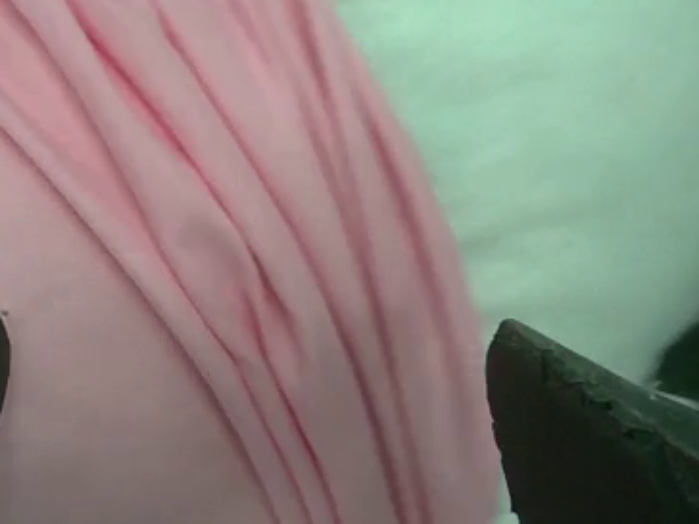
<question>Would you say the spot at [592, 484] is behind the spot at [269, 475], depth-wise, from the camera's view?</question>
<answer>no</answer>
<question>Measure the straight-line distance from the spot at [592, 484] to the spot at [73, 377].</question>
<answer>~9.7 cm</answer>
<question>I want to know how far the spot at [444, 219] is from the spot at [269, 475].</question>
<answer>~6.3 cm</answer>
